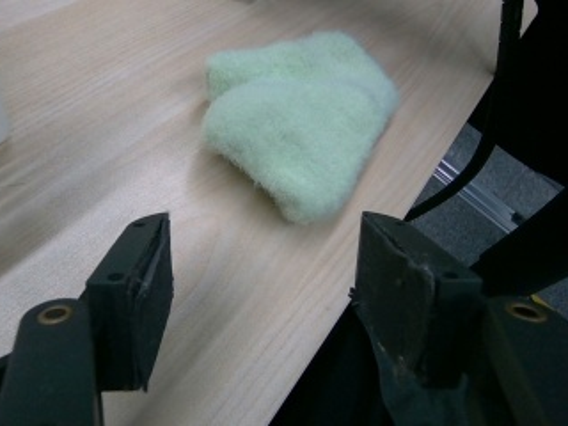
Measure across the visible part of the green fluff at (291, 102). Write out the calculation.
Physical span ~ 7.7 cm
Opposite edges: (236, 51), (361, 167)
Span in pixels = sqrt((361 - 236)**2 + (167 - 51)**2) = 171 px
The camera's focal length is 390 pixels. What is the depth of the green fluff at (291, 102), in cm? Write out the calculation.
Distance from the camera = focal length * physical span / span in pixels = 390 * 7.7 / 171 = 17.6 cm
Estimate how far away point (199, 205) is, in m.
0.158
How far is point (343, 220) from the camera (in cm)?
17.6
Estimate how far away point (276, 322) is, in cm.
14.5
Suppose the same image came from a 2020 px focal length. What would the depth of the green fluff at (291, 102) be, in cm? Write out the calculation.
Distance from the camera = focal length * physical span / span in pixels = 2020 * 7.7 / 171 = 91.0 cm
